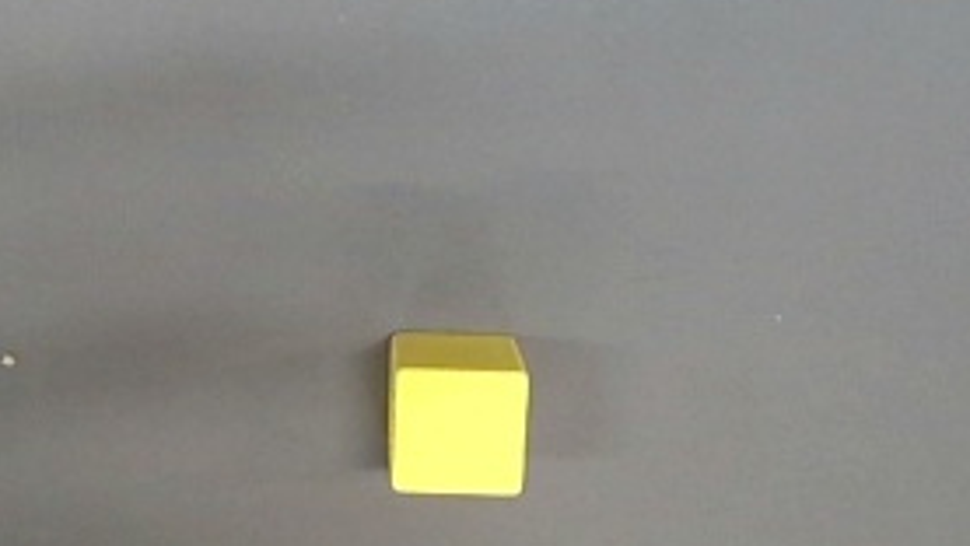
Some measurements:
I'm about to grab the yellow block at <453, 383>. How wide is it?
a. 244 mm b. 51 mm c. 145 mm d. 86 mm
b
